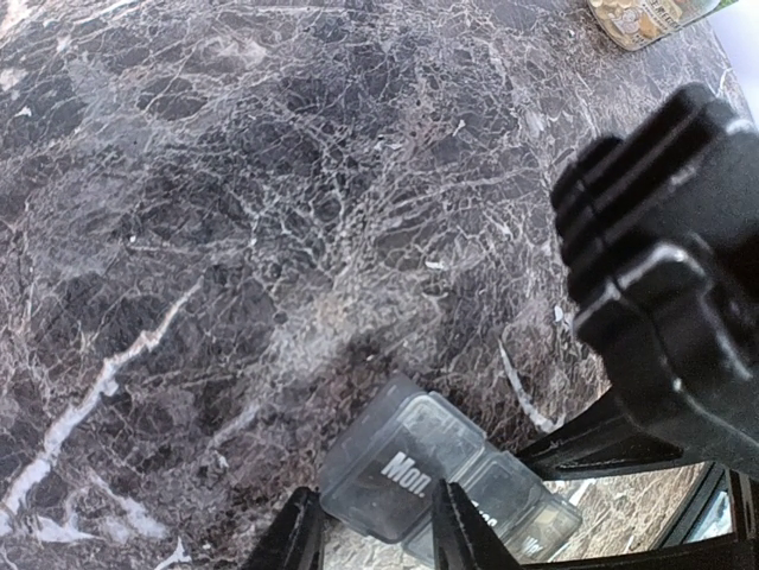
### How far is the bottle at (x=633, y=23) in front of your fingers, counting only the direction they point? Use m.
0.143

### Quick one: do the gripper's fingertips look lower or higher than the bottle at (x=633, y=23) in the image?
lower

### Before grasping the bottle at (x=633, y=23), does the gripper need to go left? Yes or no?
no

